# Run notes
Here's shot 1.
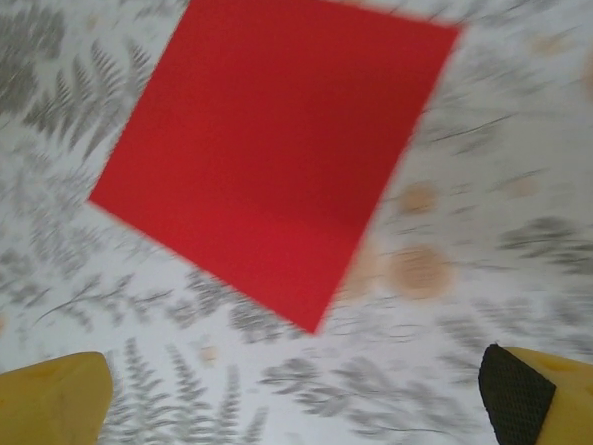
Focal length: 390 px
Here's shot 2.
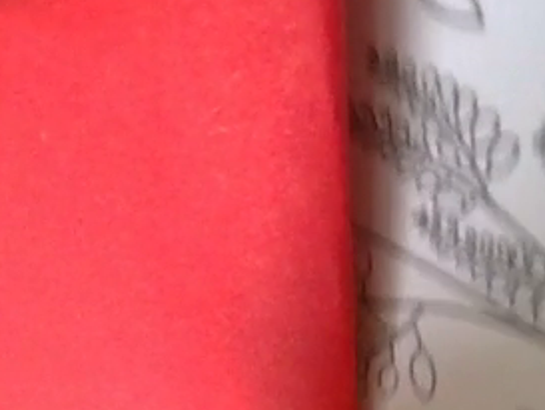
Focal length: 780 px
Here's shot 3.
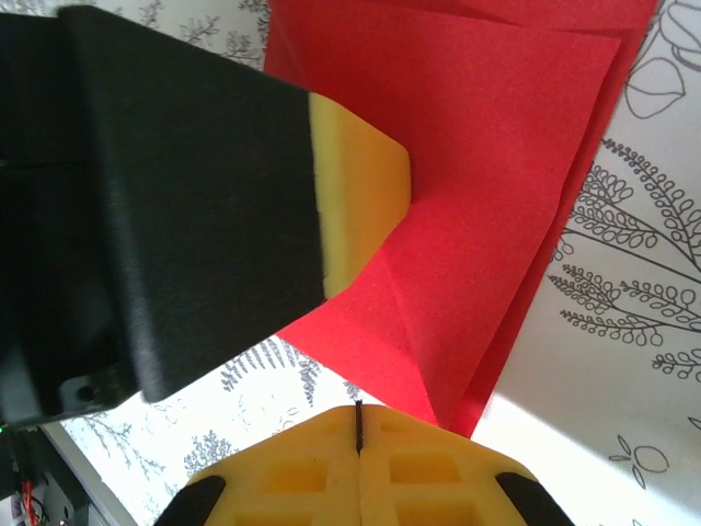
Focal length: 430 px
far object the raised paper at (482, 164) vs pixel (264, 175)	the raised paper at (482, 164)
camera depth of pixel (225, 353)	72 mm
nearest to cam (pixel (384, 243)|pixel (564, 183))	pixel (564, 183)
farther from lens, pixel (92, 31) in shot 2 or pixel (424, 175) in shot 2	pixel (92, 31) in shot 2
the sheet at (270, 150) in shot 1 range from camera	238 mm
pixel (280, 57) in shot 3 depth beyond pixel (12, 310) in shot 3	58 mm
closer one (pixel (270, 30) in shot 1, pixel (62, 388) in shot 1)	pixel (62, 388) in shot 1
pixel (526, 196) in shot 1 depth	191 mm
